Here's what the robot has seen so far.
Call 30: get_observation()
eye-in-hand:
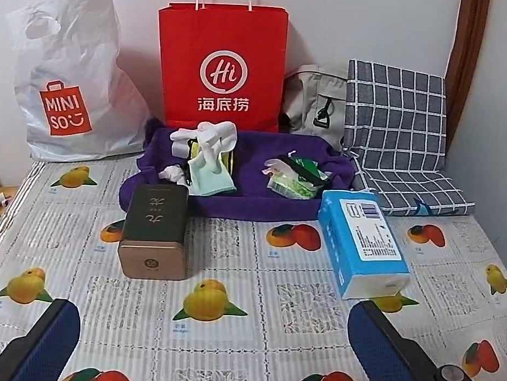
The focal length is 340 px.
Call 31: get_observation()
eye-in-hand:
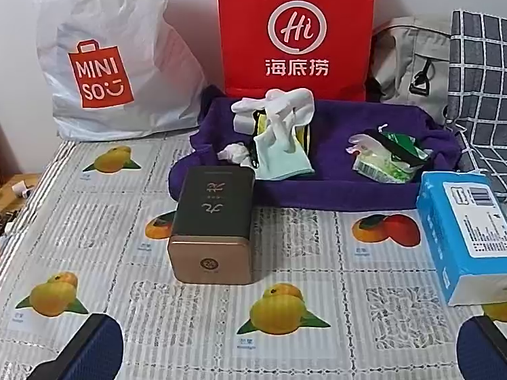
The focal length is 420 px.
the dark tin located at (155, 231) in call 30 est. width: 7.8 cm
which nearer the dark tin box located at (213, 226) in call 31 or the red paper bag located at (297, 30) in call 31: the dark tin box
